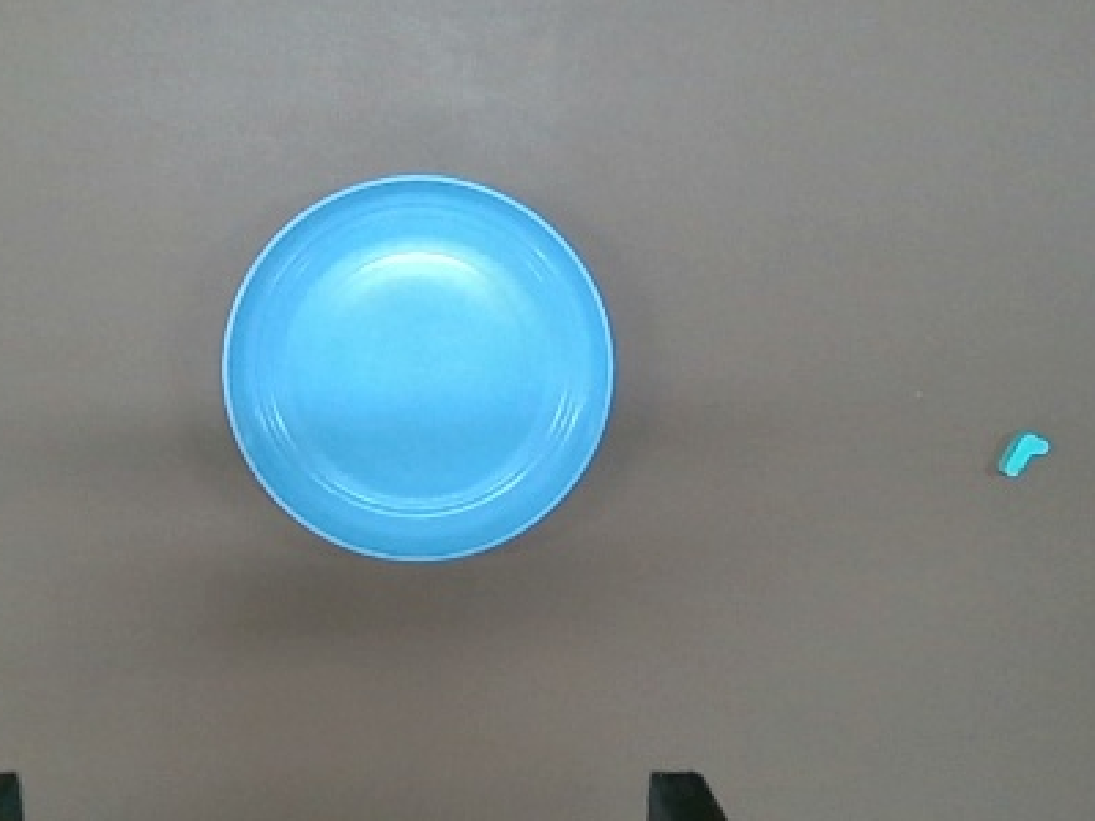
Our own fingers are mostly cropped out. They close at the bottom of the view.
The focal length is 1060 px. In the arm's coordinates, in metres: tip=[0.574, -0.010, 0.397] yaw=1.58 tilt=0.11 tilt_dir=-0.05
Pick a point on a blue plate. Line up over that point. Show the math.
Blue plate: at (417, 362)
Spot straight below the gripper: (390, 366)
Gap right in the image ≈ 0.014 m
Gap up in the image ≈ 0.002 m
Image right, in the arm's axes = (cos(yaw), sin(yaw)) = (cos(1.58), sin(1.58)) = (-0.009, 1.000)
Image up, in the arm's axes = (-sin(yaw), cos(yaw)) = (-1.000, -0.009)
Move = gap right × image right + gap up × image up = 0.014 × (-0.009, 1.000) + 0.002 × (-1.000, -0.009) = (-0.002, 0.014) m
New position = tip + move = (0.574, -0.010) + (-0.002, 0.014) = (0.572, 0.004) m
Length of the move = √((-0.002)² + 0.014²) = 0.014 m
Lined up before moving (within 0.02 m)? 0.014 < 0.02, so yes
